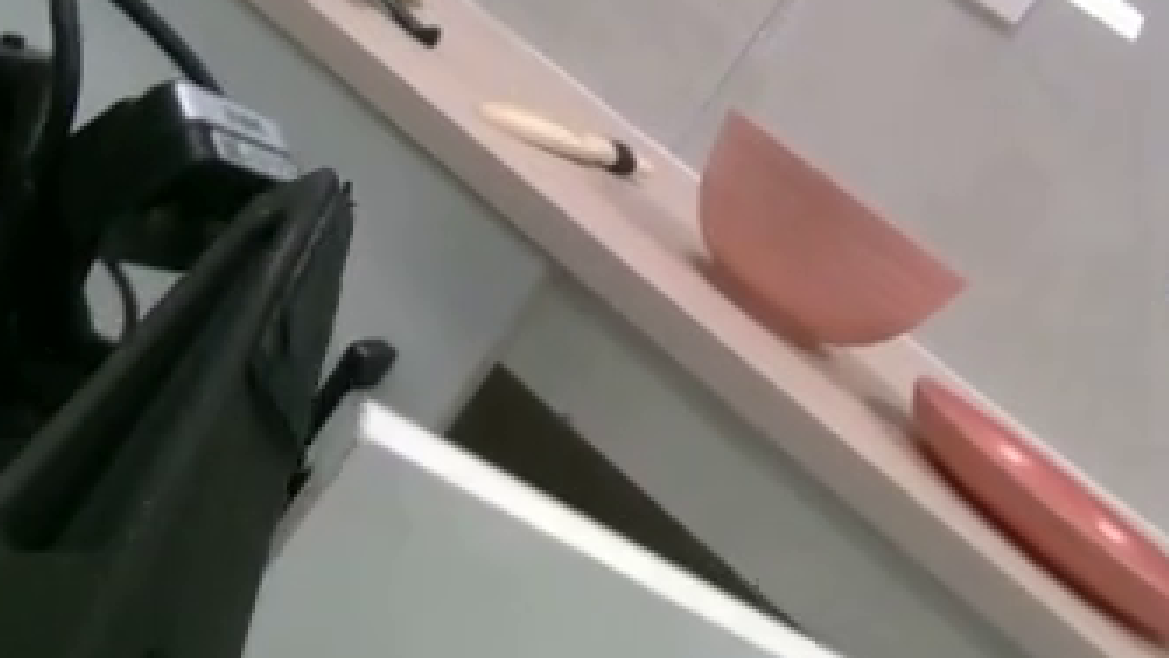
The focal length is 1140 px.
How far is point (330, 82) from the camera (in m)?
0.496
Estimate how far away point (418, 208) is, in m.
0.477
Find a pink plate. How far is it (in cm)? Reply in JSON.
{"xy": [1034, 498], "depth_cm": 43.4}
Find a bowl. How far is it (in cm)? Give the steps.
Pixel: (824, 271)
Edge pixels: (703, 180), (905, 331)
Apparent size = √((905 − 703)² + (331 − 180)²) = 252 px
Actual size ≈ 12.1 cm
Depth = focal length × actual size / apparent size = 1140 × 12.1 / 252 = 54.7 cm
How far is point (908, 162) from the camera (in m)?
0.982
